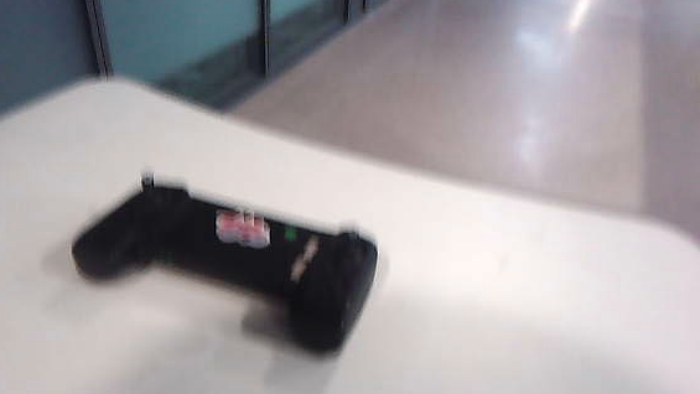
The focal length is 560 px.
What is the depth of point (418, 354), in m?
0.39
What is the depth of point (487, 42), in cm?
321.9
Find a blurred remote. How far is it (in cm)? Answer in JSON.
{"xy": [236, 259], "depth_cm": 42.3}
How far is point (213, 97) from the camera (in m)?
2.29
